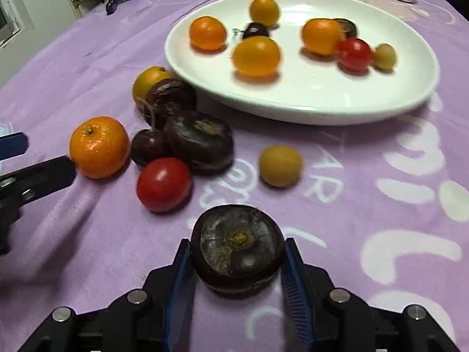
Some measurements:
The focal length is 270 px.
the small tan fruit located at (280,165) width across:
2.6 cm.
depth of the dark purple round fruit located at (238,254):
10.6 cm.
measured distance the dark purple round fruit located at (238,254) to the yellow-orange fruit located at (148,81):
15.1 cm.
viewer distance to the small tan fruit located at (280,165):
14.4 cm.
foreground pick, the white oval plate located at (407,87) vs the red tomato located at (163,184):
The red tomato.
